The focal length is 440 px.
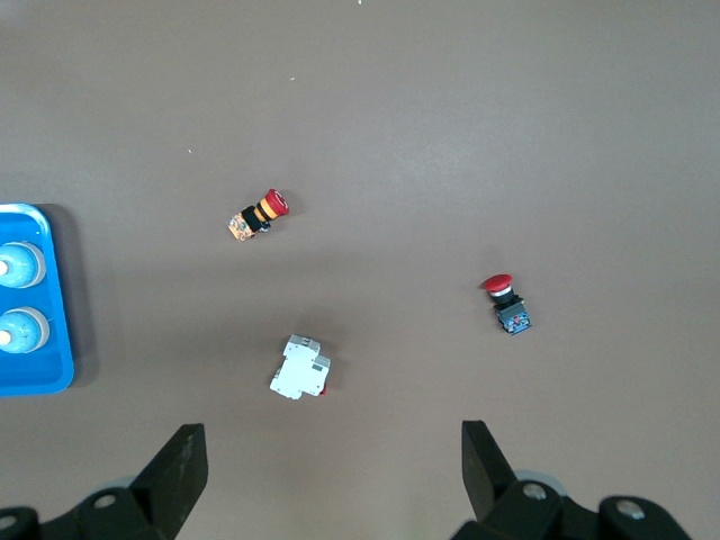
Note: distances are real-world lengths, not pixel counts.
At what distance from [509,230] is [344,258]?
8.97 inches

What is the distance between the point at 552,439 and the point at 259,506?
1.495 feet

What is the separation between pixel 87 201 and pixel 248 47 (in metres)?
0.30

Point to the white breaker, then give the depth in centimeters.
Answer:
(303,368), 59.1 centimeters

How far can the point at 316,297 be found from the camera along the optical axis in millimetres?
611

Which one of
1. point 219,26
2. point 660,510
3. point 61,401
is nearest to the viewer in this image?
point 660,510

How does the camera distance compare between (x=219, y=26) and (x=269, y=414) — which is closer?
(x=219, y=26)

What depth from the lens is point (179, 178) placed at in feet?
1.92

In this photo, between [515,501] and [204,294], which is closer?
[515,501]

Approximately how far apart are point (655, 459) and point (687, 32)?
0.60 meters

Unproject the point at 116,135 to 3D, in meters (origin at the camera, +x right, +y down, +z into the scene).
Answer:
(-0.329, -0.182, 0.577)

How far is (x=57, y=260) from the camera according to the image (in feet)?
1.99

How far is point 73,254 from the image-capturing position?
603 millimetres

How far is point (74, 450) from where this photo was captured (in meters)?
0.65

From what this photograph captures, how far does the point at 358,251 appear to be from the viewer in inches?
23.63

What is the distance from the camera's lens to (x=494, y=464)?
0.390 feet

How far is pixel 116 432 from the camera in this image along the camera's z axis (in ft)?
2.12

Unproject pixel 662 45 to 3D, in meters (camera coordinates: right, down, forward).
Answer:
(0.385, -0.291, 0.555)
